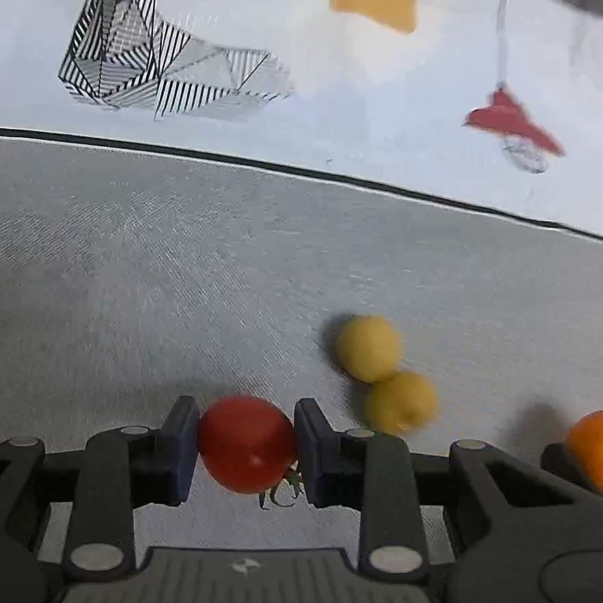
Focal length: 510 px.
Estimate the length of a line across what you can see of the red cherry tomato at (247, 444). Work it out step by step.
Real size ~ 3.0 cm
Edge pixels: (247, 396), (247, 494)
Apparent size = 494 - 396 = 98 px
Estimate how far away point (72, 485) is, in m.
0.090
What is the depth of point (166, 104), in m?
0.240
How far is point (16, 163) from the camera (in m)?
0.213
